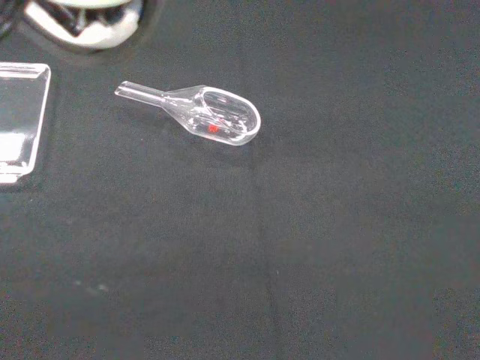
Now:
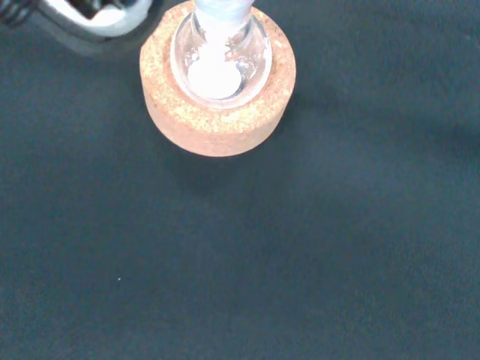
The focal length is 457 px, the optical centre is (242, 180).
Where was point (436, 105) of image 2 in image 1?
out of view
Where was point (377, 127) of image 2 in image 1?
out of view
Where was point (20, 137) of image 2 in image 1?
out of view
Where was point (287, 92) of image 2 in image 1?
out of view
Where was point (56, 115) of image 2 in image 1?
out of view
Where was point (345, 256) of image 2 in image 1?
out of view
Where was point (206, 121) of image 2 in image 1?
out of view
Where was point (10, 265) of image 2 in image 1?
out of view
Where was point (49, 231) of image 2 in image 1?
out of view
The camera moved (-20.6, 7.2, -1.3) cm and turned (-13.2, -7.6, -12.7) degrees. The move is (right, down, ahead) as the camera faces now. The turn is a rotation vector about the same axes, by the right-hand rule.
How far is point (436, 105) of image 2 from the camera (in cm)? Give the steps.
Match in image 1: out of view, so can't triangulate
Estimated depth ≈ 27.3 cm
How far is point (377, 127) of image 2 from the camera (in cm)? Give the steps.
Match in image 1: out of view, so can't triangulate
Estimated depth ≈ 26.3 cm
